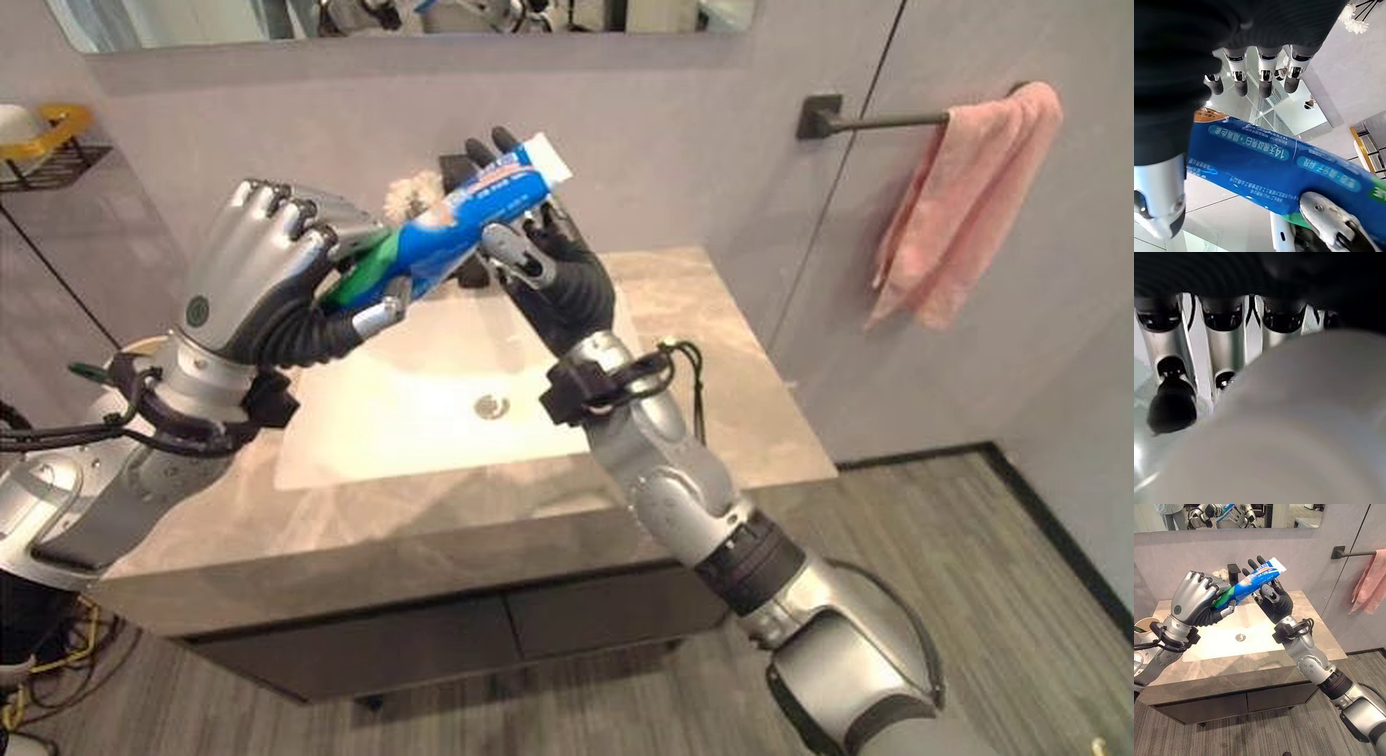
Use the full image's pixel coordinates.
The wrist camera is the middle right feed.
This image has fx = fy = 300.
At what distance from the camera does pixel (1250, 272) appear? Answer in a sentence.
From where the picture was taken, pixel (1250, 272) is about 7.4 centimeters away.

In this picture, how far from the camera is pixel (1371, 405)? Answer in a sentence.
The depth of pixel (1371, 405) is 6.0 centimeters.

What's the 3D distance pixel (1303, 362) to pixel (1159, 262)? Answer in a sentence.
A straight line from pixel (1303, 362) to pixel (1159, 262) would be 3.9 centimeters long.

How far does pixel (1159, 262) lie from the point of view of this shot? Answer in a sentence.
Along the camera's viewing axis, pixel (1159, 262) is 7.4 centimeters out.

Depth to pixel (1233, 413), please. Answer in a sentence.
Pixel (1233, 413) has a depth from the camera of 6.2 centimeters.

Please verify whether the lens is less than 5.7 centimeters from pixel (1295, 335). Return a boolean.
False

